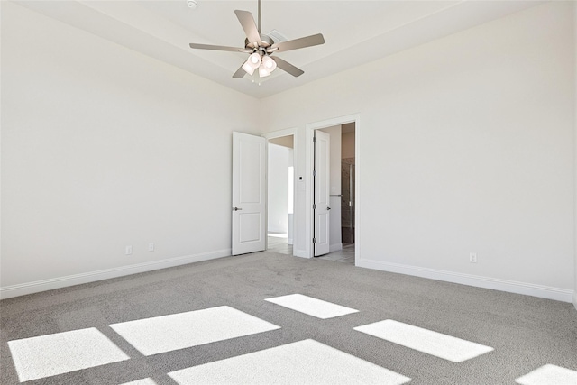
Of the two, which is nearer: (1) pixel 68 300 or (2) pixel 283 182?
(1) pixel 68 300

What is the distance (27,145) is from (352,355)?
3901 mm

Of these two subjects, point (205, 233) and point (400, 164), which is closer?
point (400, 164)

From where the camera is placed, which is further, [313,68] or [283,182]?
[283,182]

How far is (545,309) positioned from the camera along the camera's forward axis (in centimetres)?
264

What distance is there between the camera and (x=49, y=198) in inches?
126

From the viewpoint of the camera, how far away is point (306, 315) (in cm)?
252

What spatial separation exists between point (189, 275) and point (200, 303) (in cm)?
116

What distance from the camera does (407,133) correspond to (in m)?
3.95

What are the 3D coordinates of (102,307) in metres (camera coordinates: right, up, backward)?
(-1.83, -1.13, -2.71)

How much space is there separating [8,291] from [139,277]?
1.26 metres

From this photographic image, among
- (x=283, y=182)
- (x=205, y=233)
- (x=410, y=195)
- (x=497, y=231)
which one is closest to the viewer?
(x=497, y=231)

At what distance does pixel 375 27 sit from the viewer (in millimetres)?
3613

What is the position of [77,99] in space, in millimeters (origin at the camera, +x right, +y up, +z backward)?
(-2639, 1159, -3441)

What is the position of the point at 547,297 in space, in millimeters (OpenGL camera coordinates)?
(2754, -1121, -2930)

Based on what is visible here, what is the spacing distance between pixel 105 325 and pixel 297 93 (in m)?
4.56

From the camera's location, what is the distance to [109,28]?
3422 millimetres

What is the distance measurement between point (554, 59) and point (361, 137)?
7.53 ft

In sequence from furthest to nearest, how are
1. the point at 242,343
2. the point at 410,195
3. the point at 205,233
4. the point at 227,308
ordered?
the point at 205,233
the point at 410,195
the point at 227,308
the point at 242,343

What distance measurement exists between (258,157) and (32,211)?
355cm

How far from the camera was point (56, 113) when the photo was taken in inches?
129

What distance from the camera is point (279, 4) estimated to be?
3416 mm

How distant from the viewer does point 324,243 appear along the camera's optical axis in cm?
539
